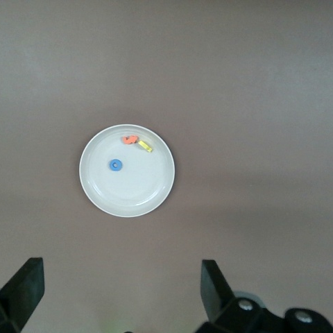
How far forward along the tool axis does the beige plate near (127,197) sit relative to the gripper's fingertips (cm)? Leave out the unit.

42

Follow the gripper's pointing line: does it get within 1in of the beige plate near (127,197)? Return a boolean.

false

